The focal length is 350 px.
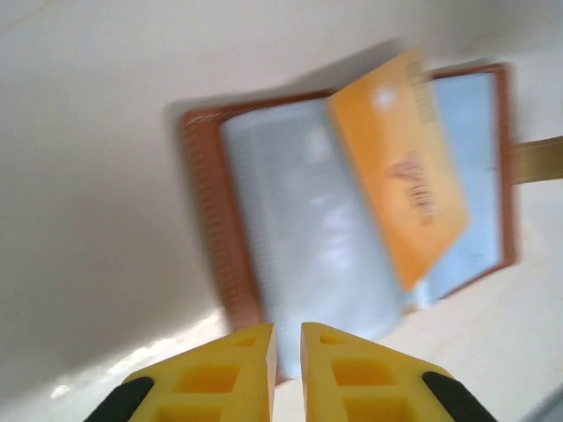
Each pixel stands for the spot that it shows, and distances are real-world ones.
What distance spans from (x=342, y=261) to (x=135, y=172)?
7.9 cm

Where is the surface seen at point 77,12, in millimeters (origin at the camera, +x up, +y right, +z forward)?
(57, -58, 98)

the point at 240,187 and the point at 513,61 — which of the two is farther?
the point at 513,61

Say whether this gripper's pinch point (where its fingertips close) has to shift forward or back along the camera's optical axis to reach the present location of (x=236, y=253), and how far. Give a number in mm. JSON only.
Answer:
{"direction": "forward", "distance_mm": 28}

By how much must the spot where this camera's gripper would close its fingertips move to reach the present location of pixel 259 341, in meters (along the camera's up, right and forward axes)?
(0.005, -0.007, -0.015)

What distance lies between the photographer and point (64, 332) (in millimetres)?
105

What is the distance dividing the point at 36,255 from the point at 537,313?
0.266 m

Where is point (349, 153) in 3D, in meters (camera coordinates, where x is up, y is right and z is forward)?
(0.021, 0.024, 0.125)

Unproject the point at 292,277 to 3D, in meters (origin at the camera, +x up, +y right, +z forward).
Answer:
(-0.024, 0.004, 0.124)

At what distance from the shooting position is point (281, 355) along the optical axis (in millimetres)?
127

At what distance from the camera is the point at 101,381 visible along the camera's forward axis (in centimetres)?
11.1

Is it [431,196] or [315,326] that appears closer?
[315,326]

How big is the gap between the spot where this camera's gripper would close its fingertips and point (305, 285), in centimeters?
3.4

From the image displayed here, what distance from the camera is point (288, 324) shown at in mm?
125

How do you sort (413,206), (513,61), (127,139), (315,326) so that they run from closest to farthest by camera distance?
(315,326) < (127,139) < (413,206) < (513,61)

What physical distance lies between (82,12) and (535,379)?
30.4 cm

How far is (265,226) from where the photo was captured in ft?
0.390

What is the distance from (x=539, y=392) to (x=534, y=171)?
0.499 ft

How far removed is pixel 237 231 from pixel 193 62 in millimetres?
58

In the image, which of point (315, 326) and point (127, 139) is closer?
point (315, 326)

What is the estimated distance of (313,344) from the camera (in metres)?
0.076

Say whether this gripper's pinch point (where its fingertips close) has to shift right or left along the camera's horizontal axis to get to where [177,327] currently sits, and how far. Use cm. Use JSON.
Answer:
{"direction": "left", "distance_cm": 3.8}

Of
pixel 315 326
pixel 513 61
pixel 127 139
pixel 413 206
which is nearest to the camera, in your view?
pixel 315 326

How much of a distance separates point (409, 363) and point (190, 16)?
0.116m

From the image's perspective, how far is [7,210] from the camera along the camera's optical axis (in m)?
0.096

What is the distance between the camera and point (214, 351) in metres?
0.073

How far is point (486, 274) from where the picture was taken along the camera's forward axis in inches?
7.32
